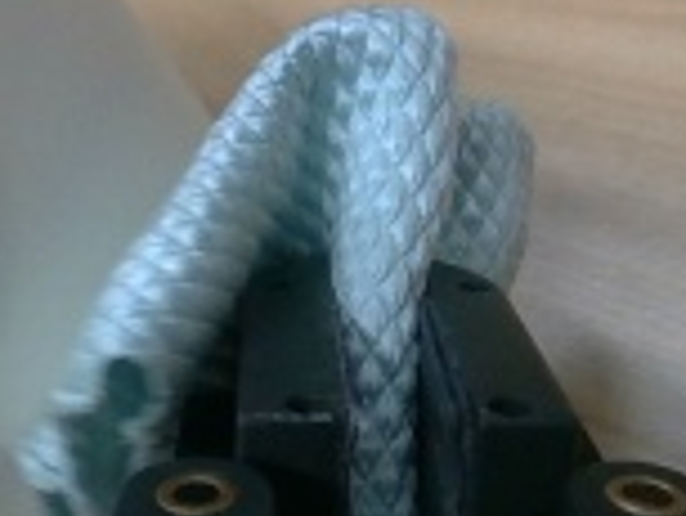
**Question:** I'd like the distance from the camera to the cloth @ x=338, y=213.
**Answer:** 10.9 cm

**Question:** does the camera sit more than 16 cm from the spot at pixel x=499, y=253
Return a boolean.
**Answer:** false

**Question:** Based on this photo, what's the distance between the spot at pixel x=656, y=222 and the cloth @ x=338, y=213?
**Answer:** 6.9 cm

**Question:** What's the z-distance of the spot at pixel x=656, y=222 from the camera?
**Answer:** 15.7 cm

